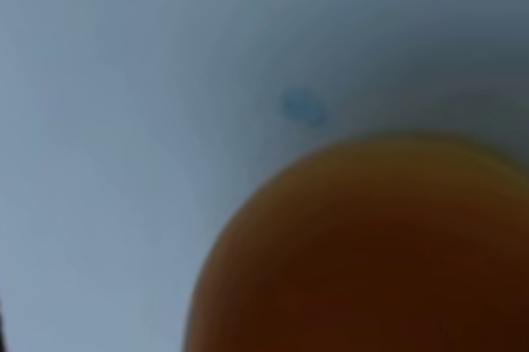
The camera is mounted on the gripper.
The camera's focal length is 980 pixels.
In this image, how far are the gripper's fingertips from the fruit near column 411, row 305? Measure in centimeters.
1.2 centimeters
